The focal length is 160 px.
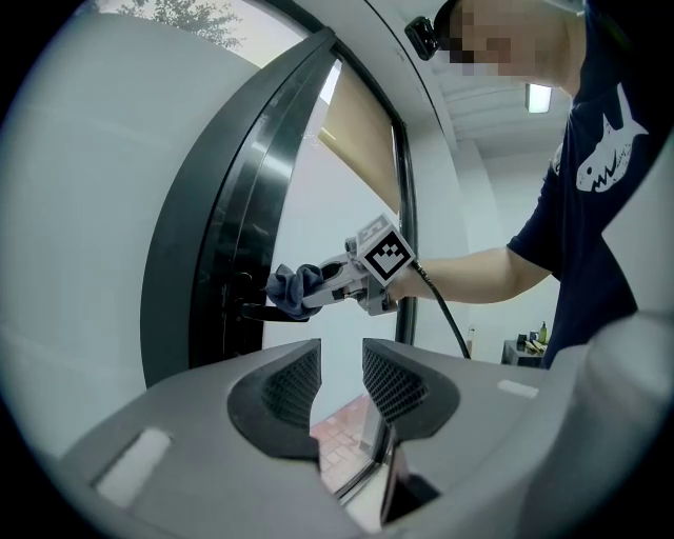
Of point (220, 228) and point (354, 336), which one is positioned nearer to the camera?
point (220, 228)

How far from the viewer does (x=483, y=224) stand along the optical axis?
1010 millimetres

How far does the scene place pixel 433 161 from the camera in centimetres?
87.0

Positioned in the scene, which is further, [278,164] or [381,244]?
[278,164]

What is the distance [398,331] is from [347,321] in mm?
469

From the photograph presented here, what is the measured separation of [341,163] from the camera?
1.515 feet

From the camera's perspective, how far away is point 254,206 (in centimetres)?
25.8

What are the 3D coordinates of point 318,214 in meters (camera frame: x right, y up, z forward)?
(-0.050, 0.133, 0.391)

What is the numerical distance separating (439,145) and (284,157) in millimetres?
1168

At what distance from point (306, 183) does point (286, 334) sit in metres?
0.354

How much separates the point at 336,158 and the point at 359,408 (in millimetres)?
937

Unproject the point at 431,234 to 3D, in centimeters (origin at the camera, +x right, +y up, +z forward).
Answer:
(54.4, 19.0, 84.7)

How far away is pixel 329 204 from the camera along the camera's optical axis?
16.52 inches

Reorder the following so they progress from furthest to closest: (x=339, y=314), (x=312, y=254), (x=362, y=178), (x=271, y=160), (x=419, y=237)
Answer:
(x=419, y=237) > (x=362, y=178) > (x=339, y=314) > (x=312, y=254) > (x=271, y=160)

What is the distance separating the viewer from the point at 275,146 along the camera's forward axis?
28.1cm

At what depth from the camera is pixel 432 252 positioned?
832 mm

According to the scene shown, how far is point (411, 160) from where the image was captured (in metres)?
0.959

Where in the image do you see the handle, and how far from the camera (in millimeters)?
[263,312], 223 millimeters
